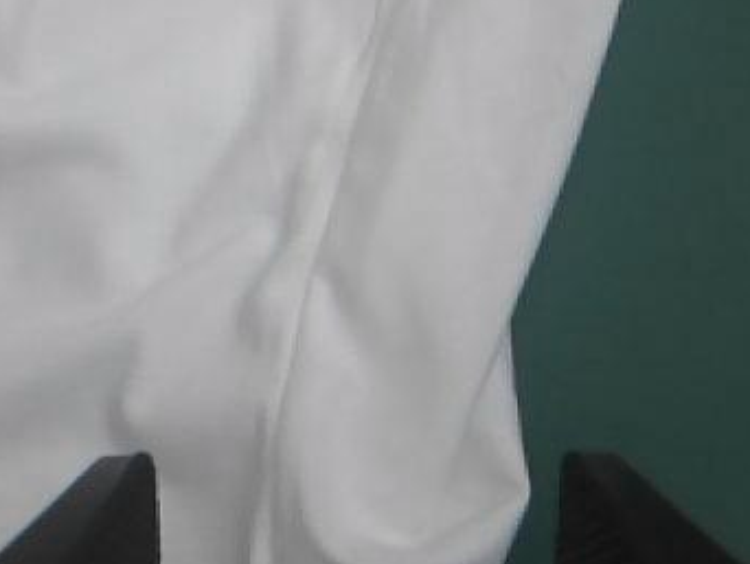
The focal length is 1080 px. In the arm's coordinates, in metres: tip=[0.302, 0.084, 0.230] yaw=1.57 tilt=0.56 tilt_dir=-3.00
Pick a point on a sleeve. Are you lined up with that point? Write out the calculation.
Sleeve: at (395, 505)
Spot straight below the gripper: (392, 495)
Error right in the picture ≈ 0.000 m
Error up in the picture ≈ -0.003 m
Picture right, in the arm's axes = (cos(yaw), sin(yaw)) = (cos(1.57), sin(1.57)) = (0.001, 1.000)
Picture up, in the arm's axes = (-sin(yaw), cos(yaw)) = (-1.000, 0.001)
Move = error right × picture right + error up × picture up = 0.000 × (0.001, 1.000) + (-0.003) × (-1.000, 0.001) = (0.003, 0.000) m
Goal = tip + move = (0.302, 0.084) + (0.003, 0.000) = (0.305, 0.084) m
Distance to move = √(0.003² + 0.000²) = 0.003 m
Lined up (within 0.02 m)? 0.003 < 0.02, so yes
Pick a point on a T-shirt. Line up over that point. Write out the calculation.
T-shirt: at (99, 113)
Spot straight below the gripper: (392, 495)
Error right in the picture ≈ -0.079 m
Error up in the picture ≈ 0.097 m
Picture right, in the arm's axes = (cos(yaw), sin(yaw)) = (cos(1.57), sin(1.57)) = (0.001, 1.000)
Picture up, in the arm's axes = (-sin(yaw), cos(yaw)) = (-1.000, 0.001)
Move = error right × picture right + error up × picture up = -0.079 × (0.001, 1.000) + 0.097 × (-1.000, 0.001) = (-0.097, -0.079) m
Goal = tip + move = (0.302, 0.084) + (-0.097, -0.079) = (0.205, 0.005) m
Distance to move = √((-0.097)² + (-0.079)²) = 0.125 m
Lined up before the move (within 0.02 m)? 0.125 ≥ 0.02, so no
